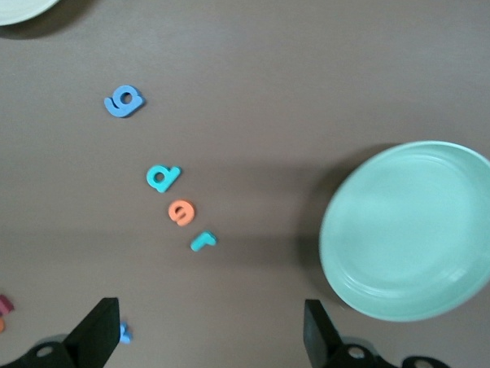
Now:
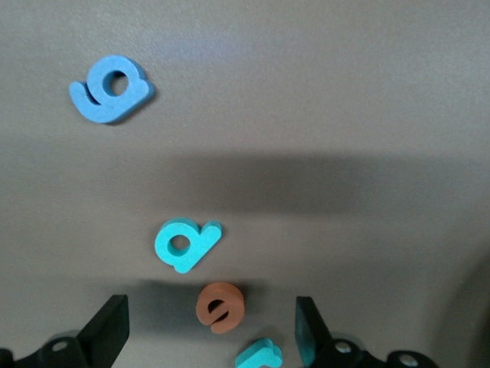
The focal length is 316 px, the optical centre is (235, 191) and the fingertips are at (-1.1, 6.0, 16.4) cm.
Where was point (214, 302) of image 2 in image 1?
[178, 208]
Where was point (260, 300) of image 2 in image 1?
[202, 208]
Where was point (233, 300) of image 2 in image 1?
[188, 207]
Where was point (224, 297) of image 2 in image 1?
[183, 205]
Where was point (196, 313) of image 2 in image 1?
[168, 214]
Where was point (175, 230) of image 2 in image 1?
[157, 170]
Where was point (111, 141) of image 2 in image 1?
[124, 126]
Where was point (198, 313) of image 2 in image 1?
[169, 214]
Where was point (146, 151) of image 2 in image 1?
[141, 130]
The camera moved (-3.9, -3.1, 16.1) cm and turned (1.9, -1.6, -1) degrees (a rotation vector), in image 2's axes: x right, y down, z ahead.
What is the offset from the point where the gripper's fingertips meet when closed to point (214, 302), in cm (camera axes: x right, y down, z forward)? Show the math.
Same point in image 1: (178, 208)
Lens distortion: small
Without the rotation = (178, 208) rotated by (-1.9, 1.6, 1) degrees = (187, 218)
Disparity in y = 218 - 302 = -84 px
Pixels from centre = 218 - 191 = 27 px
Depth = (focal length * move down - pixels from centre * move ahead) / disparity = (316 * (-3.1) - 27 * 16.1) / (-84) = (-979.6 - 434.7) / (-84) = -1414.3 / (-84) = 16.8 cm
Right of the camera = (x - centre x) * depth / focal length = (214 - 235) * 16.8 / 316 = -1.1 cm
Down from the camera = (y - centre y) * depth / focal length = (302 - 191) * 16.8 / 316 = 5.9 cm
From the fingertips = (right, down, depth) - fingertips = (-1.1, 5.9, 16.8) - (-1.1, 6.0, 16.4) = (0.0, -0.1, 0.4) cm
Between the fingers? maybe
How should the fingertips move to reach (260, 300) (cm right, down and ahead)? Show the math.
Same point in image 1: (202, 208)
Lens distortion: small
Without the rotation = (202, 208) rotated by (-1.9, 1.6, 1) degrees = (210, 218)
Disparity in y = 218 - 300 = -82 px
Pixels from centre = 218 - 191 = 27 px
Depth = (focal length * move down - pixels from centre * move ahead) / disparity = (316 * (-3.1) - 27 * 16.1) / (-82) = (-979.6 - 434.7) / (-82) = -1414.3 / (-82) = 17.2 cm
Right of the camera = (x - centre x) * depth / focal length = (260 - 235) * 17.2 / 316 = 1.4 cm
Down from the camera = (y - centre y) * depth / focal length = (300 - 191) * 17.2 / 316 = 5.9 cm
From the fingertips = (right, down, depth) - fingertips = (1.4, 5.9, 17.2) - (-1.1, 6.0, 16.4) = (2.5, -0.1, 0.8) cm
Between the fingers? maybe
